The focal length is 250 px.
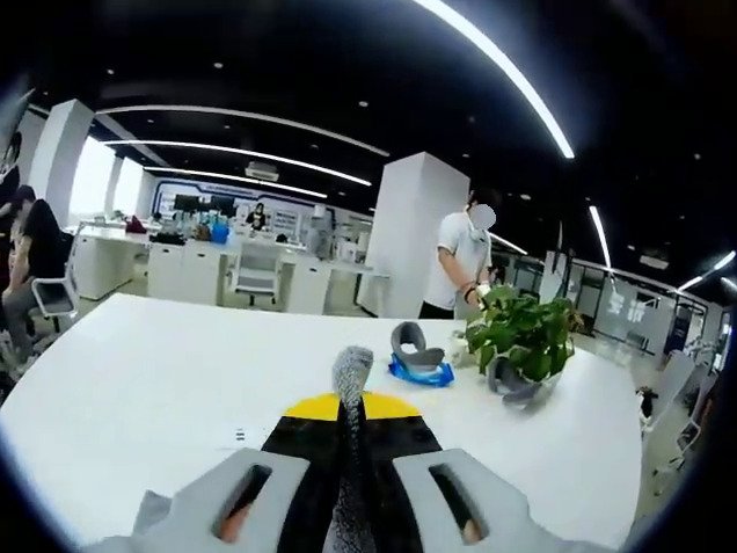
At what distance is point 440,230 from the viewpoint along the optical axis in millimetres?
1606

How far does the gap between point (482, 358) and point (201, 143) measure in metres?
5.80

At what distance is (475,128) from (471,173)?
1.26m

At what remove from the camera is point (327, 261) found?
3.16 meters

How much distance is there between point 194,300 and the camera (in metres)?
2.01

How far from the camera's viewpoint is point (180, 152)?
13.120 ft

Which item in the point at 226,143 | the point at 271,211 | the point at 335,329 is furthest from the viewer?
the point at 271,211

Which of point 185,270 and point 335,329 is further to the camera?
point 185,270

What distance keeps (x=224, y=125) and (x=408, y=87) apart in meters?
3.22

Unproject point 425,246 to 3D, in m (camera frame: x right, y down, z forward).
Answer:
(0.791, -0.416, 3.321)

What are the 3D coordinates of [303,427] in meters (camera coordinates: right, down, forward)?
(-0.022, 0.052, 0.072)

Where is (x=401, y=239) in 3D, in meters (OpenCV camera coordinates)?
(0.448, -0.503, 3.303)

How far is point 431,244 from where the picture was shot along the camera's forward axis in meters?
3.36

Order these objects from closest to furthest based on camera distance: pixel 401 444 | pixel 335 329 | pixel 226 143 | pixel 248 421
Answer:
1. pixel 401 444
2. pixel 248 421
3. pixel 335 329
4. pixel 226 143

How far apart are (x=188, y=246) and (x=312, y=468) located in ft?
8.73

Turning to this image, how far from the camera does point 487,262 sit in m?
1.66

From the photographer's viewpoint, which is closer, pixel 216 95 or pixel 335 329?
pixel 335 329

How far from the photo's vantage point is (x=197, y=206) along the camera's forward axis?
4.32m

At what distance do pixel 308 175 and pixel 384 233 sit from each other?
2.98 m

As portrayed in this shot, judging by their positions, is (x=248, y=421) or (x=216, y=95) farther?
(x=216, y=95)

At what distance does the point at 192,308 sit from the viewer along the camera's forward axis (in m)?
0.66

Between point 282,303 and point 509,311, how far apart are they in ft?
8.02

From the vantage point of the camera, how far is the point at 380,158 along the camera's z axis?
4121 mm
